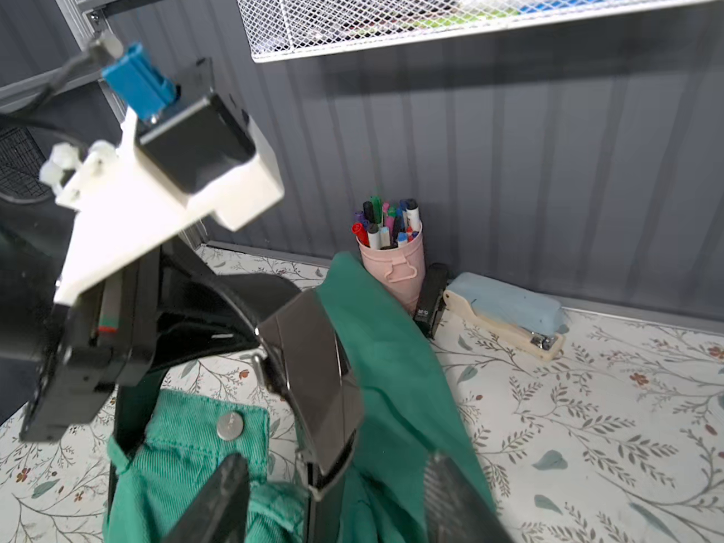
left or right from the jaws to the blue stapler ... right
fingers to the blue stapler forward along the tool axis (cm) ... 31
